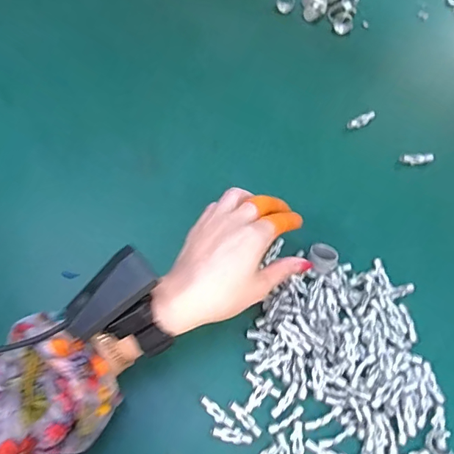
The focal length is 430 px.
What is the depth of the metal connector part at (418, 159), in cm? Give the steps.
Edges: (398, 160), (434, 158)
True size ~ 4.2 cm
Size in pixels = sqrt((434 - 398)**2 + (160 - 158)**2) = 36 px
Depth = focal length * true size / size in pixels = 430 * 4.2 / 36 = 50.2 cm
